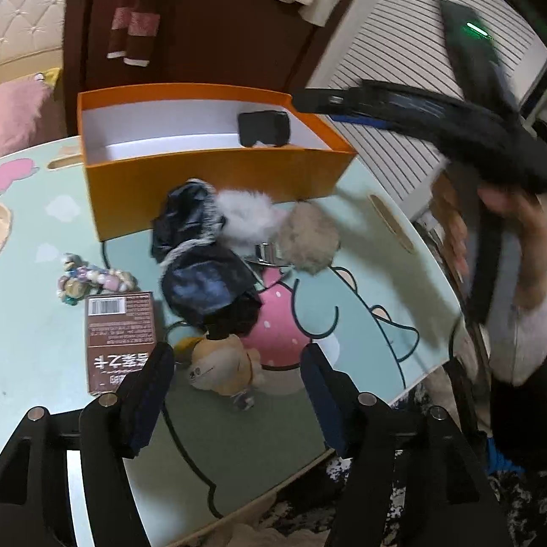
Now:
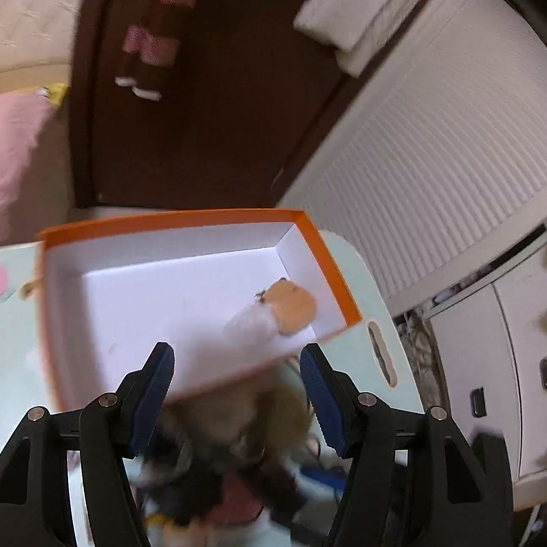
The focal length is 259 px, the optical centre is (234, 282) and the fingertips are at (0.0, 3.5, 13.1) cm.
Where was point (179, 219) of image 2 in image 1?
[188, 90]
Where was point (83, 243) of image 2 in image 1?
[110, 108]
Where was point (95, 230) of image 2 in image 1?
[122, 95]
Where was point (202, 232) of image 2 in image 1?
[208, 106]
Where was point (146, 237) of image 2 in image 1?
[162, 107]
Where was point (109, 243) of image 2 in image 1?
[132, 111]
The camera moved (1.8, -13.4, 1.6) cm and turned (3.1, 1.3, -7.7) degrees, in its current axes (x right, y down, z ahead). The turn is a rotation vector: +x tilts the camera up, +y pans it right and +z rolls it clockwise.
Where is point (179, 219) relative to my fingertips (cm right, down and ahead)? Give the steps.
Match in image 1: (188, 90)
Lens distortion: too large to triangulate
Estimated depth ~ 19.9 cm
Right of the camera ~ -4.4 cm
Down from the camera ~ -5.0 cm
Offset = (right, down, depth) - fingertips = (-4.4, -5.0, 19.9) - (0.0, 3.5, 13.1) = (-4.4, -8.5, 6.8) cm
Would closing now pinch that exact spot? no
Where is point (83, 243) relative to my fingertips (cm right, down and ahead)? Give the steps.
Match in image 1: (110, 108)
Lens distortion: too large to triangulate
Estimated depth ~ 17.1 cm
Right of the camera ~ -11.4 cm
Down from the camera ~ -2.9 cm
Offset = (right, down, depth) - fingertips = (-11.4, -2.9, 17.1) - (0.0, 3.5, 13.1) = (-11.4, -6.4, 4.0) cm
Would closing now pinch that exact spot? no
